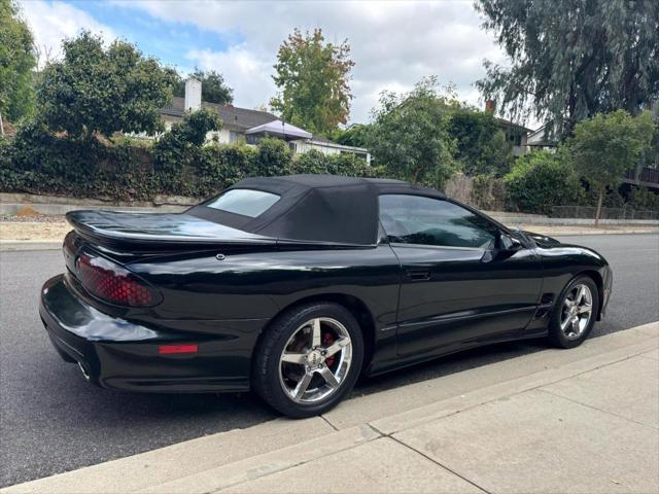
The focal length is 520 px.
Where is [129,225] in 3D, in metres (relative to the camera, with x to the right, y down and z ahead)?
(-1.25, -0.13, 3.24)

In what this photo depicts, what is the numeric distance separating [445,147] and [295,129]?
36.4 ft

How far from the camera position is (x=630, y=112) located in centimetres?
3112

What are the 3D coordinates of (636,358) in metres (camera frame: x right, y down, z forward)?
(2.60, 0.95, 4.41)

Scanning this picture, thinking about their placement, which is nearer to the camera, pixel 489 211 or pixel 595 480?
pixel 595 480

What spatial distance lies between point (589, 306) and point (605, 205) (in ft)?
101

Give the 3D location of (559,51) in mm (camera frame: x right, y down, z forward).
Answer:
(13241, -11227, 29953)

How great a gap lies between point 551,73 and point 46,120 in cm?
2827

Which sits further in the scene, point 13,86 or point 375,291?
point 13,86

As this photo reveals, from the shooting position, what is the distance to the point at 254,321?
9.62 feet

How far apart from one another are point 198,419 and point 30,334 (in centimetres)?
225

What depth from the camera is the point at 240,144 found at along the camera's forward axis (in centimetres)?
1812

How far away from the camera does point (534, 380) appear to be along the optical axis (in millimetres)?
3811

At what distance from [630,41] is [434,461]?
34.0 meters

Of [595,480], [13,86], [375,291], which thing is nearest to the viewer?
[595,480]

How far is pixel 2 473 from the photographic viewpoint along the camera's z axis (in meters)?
2.50

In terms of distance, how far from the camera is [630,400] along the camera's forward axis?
3.54m

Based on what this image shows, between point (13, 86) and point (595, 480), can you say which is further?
point (13, 86)

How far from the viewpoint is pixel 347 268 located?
3.26 meters

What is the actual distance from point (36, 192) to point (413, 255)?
1411cm

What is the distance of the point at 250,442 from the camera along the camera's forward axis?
9.36 ft

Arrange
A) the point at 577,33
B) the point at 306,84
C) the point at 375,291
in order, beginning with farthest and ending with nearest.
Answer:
the point at 306,84 → the point at 577,33 → the point at 375,291

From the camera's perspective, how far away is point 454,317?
12.6 feet
